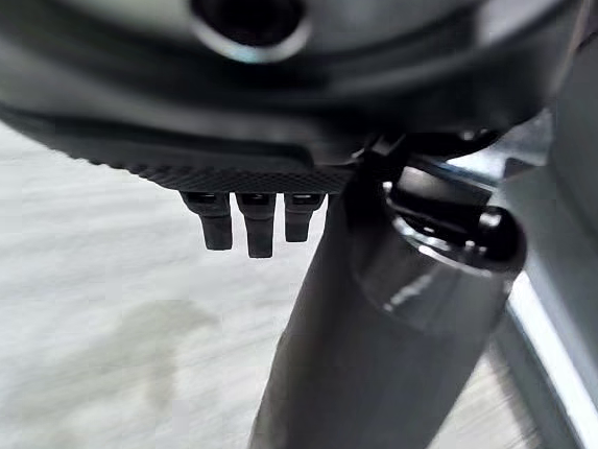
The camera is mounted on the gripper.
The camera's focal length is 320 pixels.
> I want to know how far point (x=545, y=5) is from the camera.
Point (x=545, y=5) sits about 4.6 cm away.
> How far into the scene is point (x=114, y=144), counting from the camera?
The depth is 6.2 cm.
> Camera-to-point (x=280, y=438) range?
8.7 cm or so.
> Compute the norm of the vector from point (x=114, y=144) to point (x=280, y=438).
approx 8.4 cm
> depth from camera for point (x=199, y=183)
Maybe 8.0 cm.
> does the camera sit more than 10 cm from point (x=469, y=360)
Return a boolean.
False
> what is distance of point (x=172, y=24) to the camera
It's about 4.7 cm away.
